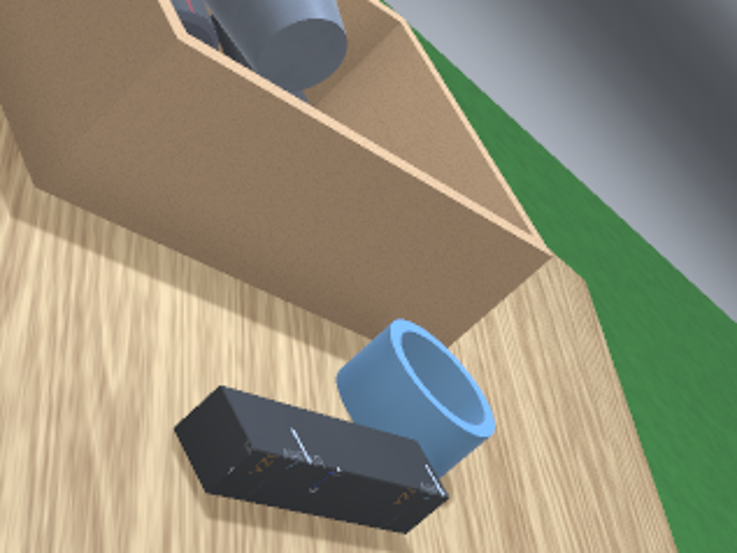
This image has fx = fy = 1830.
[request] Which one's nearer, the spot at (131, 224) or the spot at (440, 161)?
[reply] The spot at (131, 224) sits closer.
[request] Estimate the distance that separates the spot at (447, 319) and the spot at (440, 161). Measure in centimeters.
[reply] Somewhere around 13.0 cm.
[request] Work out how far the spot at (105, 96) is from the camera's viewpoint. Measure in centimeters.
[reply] Depth: 100.4 cm.
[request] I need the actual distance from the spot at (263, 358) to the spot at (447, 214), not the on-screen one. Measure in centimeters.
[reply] They're about 17.0 cm apart.
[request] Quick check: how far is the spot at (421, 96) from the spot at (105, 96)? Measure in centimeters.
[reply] Close to 40.5 cm.
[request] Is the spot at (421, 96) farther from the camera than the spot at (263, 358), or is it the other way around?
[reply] The spot at (421, 96) is more distant.
